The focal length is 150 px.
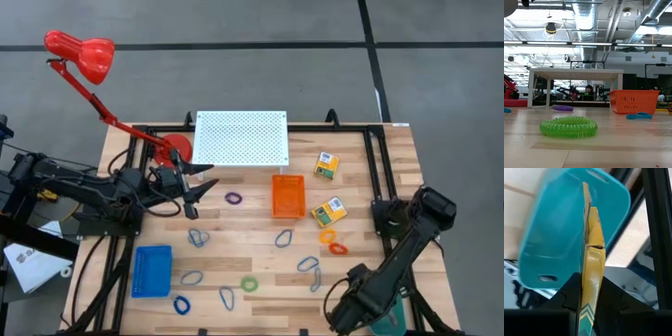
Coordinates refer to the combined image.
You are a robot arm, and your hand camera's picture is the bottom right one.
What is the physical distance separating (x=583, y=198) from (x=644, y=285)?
2.602 m

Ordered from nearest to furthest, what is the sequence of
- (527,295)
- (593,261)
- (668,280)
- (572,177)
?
1. (593,261)
2. (668,280)
3. (572,177)
4. (527,295)

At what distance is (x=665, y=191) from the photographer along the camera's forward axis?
0.540 ft

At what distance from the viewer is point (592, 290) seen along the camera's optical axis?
7.8 cm

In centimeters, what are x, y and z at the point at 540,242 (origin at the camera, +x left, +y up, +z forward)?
(7.2, 1.5, 22.4)

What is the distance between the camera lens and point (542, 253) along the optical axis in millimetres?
236

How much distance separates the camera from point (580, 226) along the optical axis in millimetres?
240

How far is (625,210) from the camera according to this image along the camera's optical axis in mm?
189

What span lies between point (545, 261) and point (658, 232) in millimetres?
163

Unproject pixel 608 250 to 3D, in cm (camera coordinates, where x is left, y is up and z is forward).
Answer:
(-3.7, 0.3, 29.0)

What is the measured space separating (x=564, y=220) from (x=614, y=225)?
0.075 metres

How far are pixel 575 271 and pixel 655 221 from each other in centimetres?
14.3

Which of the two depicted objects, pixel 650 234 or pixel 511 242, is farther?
pixel 511 242

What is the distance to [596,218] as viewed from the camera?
0.292 feet

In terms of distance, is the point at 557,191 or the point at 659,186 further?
the point at 557,191

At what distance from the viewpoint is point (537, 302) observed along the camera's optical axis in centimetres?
33.4

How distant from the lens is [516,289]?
0.433 m

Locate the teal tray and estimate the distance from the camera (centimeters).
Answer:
(558, 223), 22.3 centimeters

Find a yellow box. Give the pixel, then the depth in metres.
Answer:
(592, 261), 0.072 metres
